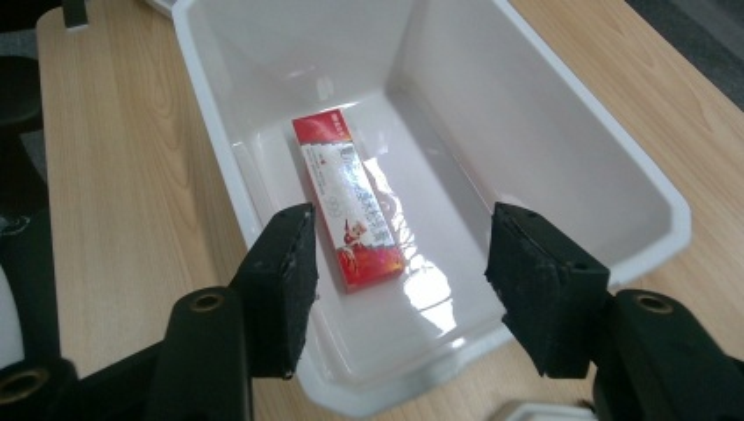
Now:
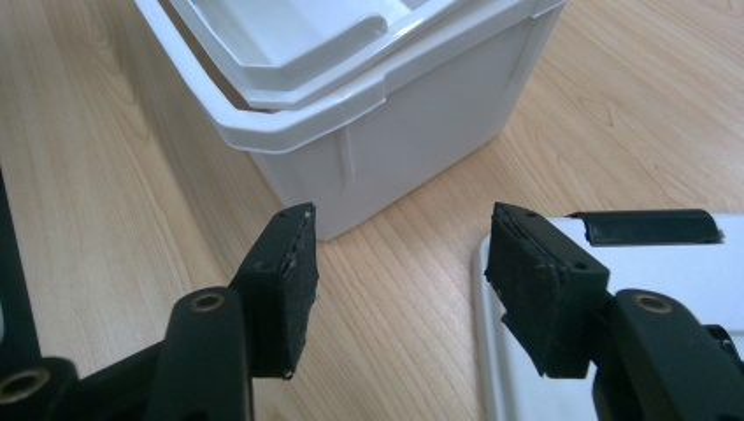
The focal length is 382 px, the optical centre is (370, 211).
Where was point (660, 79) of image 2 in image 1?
[693, 259]
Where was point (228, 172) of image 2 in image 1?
hidden
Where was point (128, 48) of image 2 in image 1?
[188, 121]
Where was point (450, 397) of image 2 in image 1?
out of view
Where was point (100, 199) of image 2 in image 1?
[143, 288]
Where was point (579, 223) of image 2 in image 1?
out of view
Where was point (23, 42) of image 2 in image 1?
[89, 96]
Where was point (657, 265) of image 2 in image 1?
out of view
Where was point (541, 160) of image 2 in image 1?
hidden
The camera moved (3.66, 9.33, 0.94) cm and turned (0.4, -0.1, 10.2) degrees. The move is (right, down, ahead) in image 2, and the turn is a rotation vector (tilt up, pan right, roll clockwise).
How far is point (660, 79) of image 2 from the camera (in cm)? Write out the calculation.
Same point in image 1: (693, 259)
Lens distortion: small
Corrected for the turn = (693, 259) rotated by (-0.4, 0.1, -10.2) degrees = (698, 204)
Disparity in y = 204 - 79 = 125 px
Pixels from centre = 204 - 211 = -7 px
Depth = (focal length × move down - pixels from centre × move ahead) / disparity = (382 × 9.33 - (-7) × 0.94) / 125 = (3564.06 - (-6.58)) / 125 = 3570.64 / 125 = 28.6 cm
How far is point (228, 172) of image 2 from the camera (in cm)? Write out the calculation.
Same point in image 1: hidden, so can't triangulate
Depth ≈ 26.4 cm
